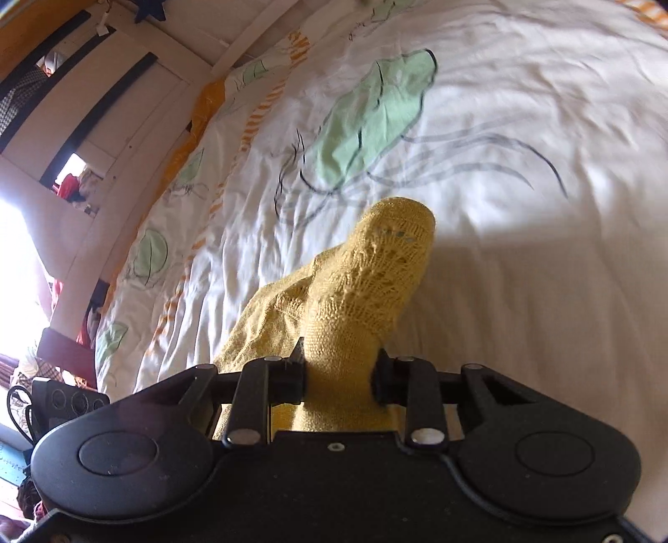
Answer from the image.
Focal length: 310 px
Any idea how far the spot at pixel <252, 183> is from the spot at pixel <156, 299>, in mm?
350 millimetres.
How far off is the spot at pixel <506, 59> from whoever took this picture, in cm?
21.2 centimetres.
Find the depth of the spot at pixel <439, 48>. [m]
0.294 metres.
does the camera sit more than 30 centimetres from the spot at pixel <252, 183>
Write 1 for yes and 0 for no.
1
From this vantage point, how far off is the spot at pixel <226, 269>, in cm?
41.2 centimetres.
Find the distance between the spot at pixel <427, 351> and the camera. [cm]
16.2 centimetres.
